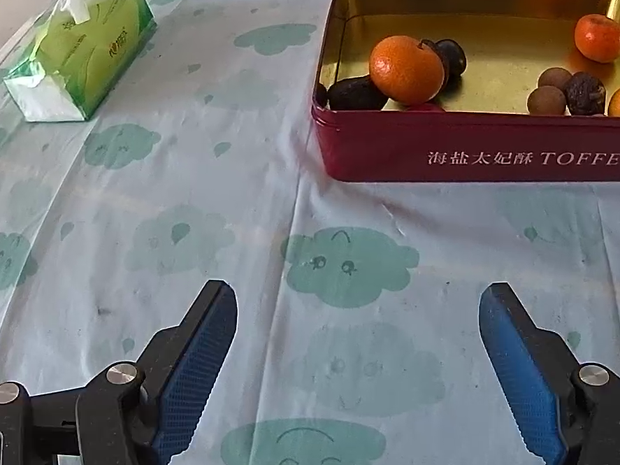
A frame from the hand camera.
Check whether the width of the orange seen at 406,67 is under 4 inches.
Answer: yes
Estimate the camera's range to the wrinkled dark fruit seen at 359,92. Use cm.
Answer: 24.8 centimeters
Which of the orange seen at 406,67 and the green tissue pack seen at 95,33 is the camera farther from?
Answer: the green tissue pack
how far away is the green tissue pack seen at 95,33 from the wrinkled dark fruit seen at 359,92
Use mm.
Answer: 240 millimeters
